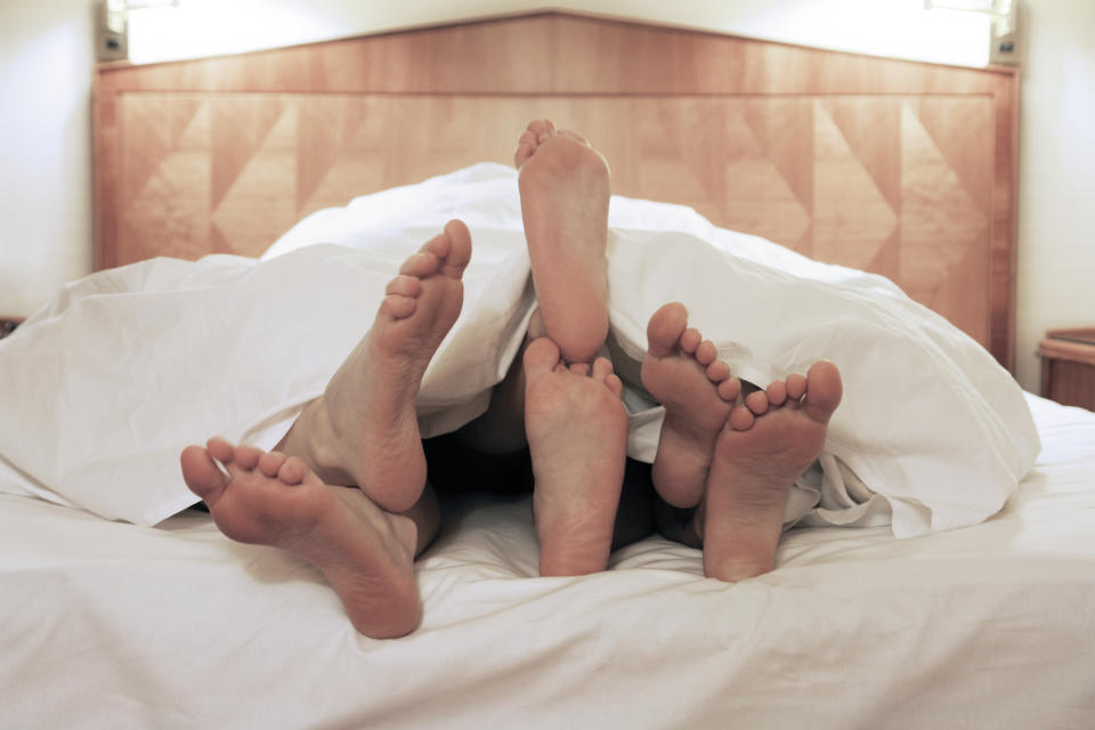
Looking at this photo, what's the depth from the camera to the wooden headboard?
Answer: 7 feet
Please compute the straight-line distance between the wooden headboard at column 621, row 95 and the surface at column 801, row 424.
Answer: 5 feet
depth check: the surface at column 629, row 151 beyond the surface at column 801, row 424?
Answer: yes
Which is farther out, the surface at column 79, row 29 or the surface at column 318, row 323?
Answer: the surface at column 79, row 29
